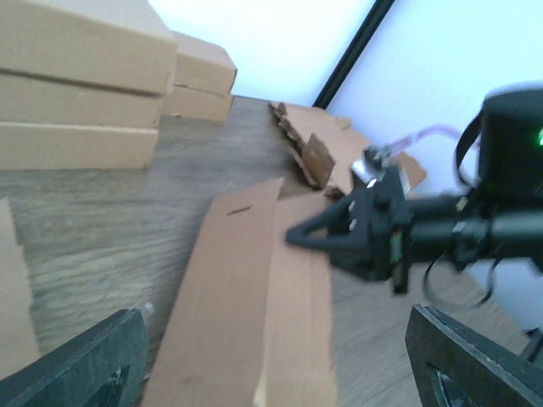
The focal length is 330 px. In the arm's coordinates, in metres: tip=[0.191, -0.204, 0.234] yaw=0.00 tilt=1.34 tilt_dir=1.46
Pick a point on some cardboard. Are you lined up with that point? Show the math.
Cardboard: pixel (30, 146)
Spot straight below the gripper: below the picture
Gap right in the picture ≈ -0.197 m
Gap up in the picture ≈ 0.259 m
Picture right, in the arm's axes = (cos(yaw), sin(yaw)) = (cos(0.00), sin(0.00)) = (1.000, 0.000)
Picture up, in the arm's axes = (-sin(yaw), cos(yaw)) = (0.000, 1.000)
Move = gap right × picture right + gap up × picture up = -0.197 × (1.000, 0.000) + 0.259 × (0.000, 1.000) = (-0.197, 0.259) m
New position = tip + move = (0.191, -0.204) + (-0.197, 0.259) = (-0.006, 0.055) m
Distance to move = √((-0.197)² + 0.259²) = 0.325 m
Lined up (within 0.02 m)? 0.325 ≥ 0.02, so no
